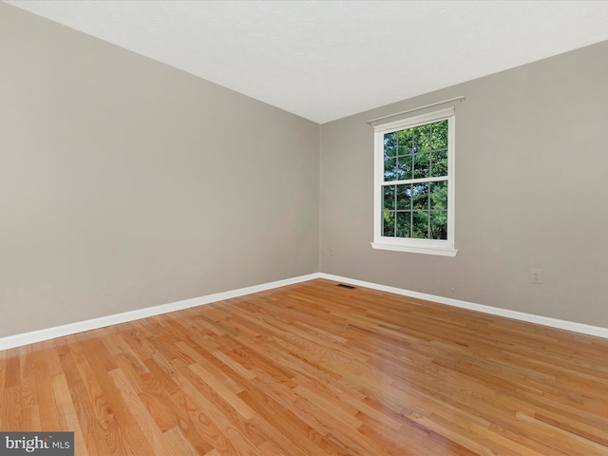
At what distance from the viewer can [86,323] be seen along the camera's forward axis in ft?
8.20

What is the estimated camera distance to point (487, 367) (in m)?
1.92

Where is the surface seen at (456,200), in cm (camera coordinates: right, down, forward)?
(183, -32, 328)

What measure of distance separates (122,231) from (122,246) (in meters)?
0.15

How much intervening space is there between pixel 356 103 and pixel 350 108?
22cm

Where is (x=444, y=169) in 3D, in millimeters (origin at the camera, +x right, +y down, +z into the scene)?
(1763, -735, 3439)

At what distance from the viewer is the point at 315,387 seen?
1.68 meters

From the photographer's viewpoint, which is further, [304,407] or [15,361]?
[15,361]

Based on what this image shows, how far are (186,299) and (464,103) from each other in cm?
395

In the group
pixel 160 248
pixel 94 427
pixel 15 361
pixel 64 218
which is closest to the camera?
pixel 94 427

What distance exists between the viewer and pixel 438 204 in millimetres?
3500

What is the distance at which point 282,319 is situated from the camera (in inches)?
110

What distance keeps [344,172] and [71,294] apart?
12.1 ft

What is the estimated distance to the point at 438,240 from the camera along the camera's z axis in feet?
11.5

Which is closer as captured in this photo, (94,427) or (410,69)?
(94,427)

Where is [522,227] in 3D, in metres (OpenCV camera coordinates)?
(2.29, 0.00, 2.85)

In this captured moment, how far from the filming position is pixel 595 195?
2.50 meters

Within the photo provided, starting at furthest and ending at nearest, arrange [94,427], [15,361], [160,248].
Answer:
1. [160,248]
2. [15,361]
3. [94,427]

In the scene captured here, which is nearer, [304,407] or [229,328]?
[304,407]

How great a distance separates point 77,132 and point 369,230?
3.54 m

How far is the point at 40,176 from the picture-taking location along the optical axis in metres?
2.28

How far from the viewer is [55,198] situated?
2348 mm

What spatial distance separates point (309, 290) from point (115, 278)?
2337 millimetres
